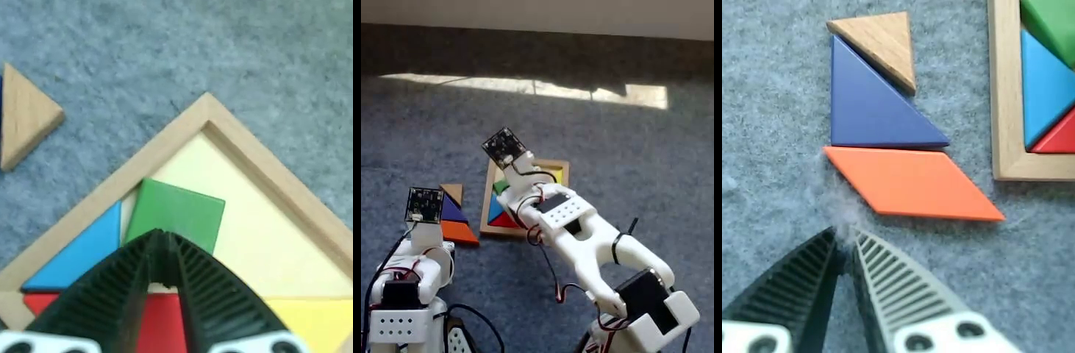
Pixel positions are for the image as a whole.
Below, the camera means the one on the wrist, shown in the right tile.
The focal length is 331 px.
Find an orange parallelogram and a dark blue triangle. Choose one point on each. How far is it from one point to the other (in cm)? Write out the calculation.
Orange parallelogram: at (914, 184), depth ≈ 12.5 cm
Dark blue triangle: at (873, 110), depth ≈ 13.0 cm
Offset across the image ≈ 3.3 cm
Depth offset = 13.0 − 12.5 = 0.5 cm
Distance = √(offset across the image² + depth offset²) = √(3.3² + 0.5²) = 3.3 cm
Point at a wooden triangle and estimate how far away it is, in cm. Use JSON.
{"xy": [881, 40], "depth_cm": 13.3}
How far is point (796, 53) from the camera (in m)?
0.144
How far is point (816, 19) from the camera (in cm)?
14.5
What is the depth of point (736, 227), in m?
0.136
